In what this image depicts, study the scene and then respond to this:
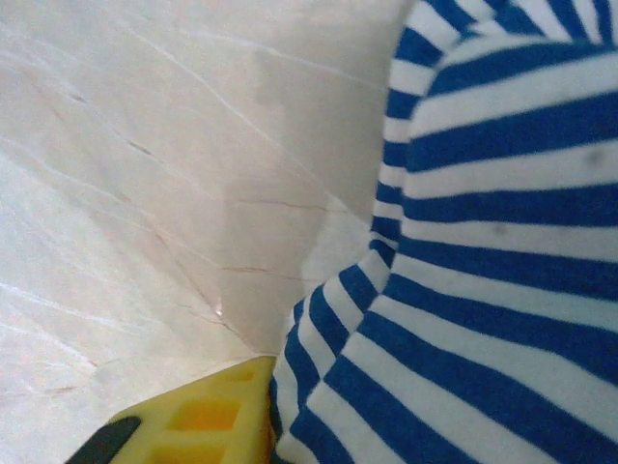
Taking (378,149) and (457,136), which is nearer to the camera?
(457,136)

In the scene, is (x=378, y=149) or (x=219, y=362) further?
(x=219, y=362)

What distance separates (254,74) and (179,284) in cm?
5.2

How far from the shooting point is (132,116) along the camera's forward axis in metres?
0.08

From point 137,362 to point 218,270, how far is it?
3.8cm

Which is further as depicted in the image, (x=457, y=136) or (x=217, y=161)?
(x=217, y=161)

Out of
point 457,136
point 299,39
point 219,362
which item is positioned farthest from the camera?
point 219,362

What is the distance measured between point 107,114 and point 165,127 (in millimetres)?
13

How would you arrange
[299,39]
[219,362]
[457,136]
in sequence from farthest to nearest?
[219,362]
[299,39]
[457,136]

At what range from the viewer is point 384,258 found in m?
0.08

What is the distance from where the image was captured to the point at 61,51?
7.6 cm

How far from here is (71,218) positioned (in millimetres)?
88

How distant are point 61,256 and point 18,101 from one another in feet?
0.12

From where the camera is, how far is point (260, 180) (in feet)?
0.27

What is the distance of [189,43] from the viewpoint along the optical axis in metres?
0.07

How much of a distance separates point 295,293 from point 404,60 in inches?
2.18

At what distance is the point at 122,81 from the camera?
0.08 m

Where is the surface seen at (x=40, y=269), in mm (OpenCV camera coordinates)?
(-66, 9, 93)

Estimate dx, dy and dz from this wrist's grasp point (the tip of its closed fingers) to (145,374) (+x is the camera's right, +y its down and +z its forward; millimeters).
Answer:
(-44, 4, 11)

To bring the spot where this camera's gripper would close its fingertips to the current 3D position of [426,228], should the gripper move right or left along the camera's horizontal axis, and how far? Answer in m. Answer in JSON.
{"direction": "right", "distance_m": 0.018}

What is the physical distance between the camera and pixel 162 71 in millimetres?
76

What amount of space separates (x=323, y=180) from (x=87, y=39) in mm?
55

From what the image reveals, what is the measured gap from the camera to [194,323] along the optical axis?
0.10m

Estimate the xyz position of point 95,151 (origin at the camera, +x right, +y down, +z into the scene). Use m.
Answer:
(-0.046, -0.018, 0.083)

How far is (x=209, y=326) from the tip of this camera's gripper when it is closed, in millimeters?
28

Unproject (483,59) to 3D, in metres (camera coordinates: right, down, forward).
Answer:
(0.024, -0.023, 0.049)
